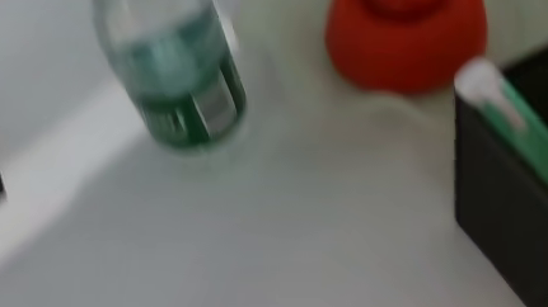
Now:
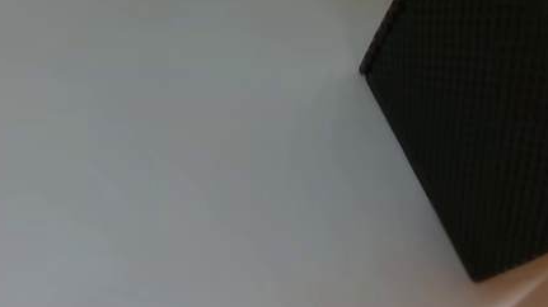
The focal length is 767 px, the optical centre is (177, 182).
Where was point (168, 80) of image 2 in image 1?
[341, 243]
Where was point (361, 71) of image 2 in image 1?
[455, 219]
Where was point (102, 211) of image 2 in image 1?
out of view
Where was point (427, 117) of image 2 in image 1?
[491, 239]
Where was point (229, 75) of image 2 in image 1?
[376, 235]
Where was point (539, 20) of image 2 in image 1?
[503, 179]
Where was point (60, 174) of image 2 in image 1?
[286, 303]
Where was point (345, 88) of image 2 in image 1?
[448, 233]
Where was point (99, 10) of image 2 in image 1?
[296, 211]
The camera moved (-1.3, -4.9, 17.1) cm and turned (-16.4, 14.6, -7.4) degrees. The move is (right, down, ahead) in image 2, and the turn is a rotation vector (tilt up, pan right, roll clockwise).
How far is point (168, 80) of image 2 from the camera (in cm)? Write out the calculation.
In image 1: (341, 243)
Lens distortion: small
Without the rotation = (341, 243) rotated by (16.4, -14.6, 7.4) degrees = (149, 29)
Shift in y = 29 - 80 = -51 px
Pixels from centre = 29 - 182 = -153 px
Depth = (focal length · move down - pixels from centre · move ahead) / shift = (767 · (-4.9) - (-153) · 17.1) / (-51) = (-3758.3 - (-2616.3)) / (-51) = -1142 / (-51) = 22.4 cm
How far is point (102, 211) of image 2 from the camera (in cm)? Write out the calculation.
In image 1: out of view, so can't triangulate
Depth ≈ 21.7 cm
